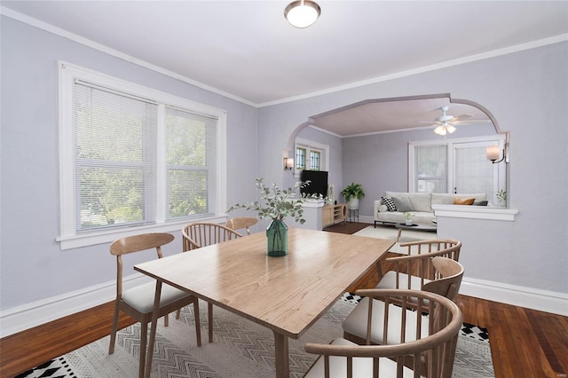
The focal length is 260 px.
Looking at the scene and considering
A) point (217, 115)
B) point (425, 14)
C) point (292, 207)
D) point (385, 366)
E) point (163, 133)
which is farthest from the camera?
point (217, 115)

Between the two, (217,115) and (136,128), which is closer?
(136,128)

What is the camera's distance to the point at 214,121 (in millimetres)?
3910

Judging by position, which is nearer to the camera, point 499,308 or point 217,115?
point 499,308

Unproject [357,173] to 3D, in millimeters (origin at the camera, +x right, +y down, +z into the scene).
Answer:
(2256, -479, 8133)

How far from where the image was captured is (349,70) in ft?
10.5

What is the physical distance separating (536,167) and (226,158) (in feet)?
12.0

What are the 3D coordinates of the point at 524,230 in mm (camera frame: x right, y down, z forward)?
(2464, 422, 2699)

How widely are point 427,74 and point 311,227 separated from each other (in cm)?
253

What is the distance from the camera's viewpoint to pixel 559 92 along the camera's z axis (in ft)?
8.24

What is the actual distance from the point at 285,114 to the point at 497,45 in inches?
106

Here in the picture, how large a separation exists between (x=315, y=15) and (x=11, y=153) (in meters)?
2.65

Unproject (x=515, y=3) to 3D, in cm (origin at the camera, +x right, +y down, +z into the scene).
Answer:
(177, -142, 202)

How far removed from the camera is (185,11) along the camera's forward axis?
212cm

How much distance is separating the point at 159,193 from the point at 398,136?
6.54 metres

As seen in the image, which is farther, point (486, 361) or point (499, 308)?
point (499, 308)

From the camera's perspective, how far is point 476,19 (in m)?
2.22

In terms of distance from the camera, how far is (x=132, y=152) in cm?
298

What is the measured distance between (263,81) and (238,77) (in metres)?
0.33

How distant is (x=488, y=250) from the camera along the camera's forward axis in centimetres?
289

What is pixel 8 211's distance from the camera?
214 centimetres

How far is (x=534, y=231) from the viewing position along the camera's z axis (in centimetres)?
266

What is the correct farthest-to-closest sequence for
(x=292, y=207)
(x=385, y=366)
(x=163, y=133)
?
1. (x=163, y=133)
2. (x=292, y=207)
3. (x=385, y=366)
